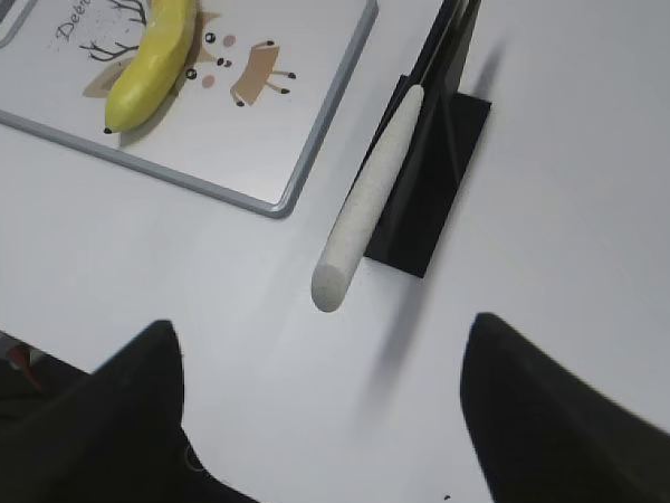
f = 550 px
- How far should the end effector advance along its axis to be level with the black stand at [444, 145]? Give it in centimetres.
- 26.6 centimetres
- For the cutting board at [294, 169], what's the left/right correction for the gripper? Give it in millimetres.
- 18 millimetres to the left
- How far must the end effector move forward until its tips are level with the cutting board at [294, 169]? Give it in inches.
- 12.6 inches
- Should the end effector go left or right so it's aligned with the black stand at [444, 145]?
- right
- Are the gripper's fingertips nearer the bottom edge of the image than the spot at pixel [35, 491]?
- no
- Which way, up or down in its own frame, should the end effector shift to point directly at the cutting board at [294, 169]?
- down
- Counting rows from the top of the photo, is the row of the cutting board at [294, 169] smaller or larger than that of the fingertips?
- smaller
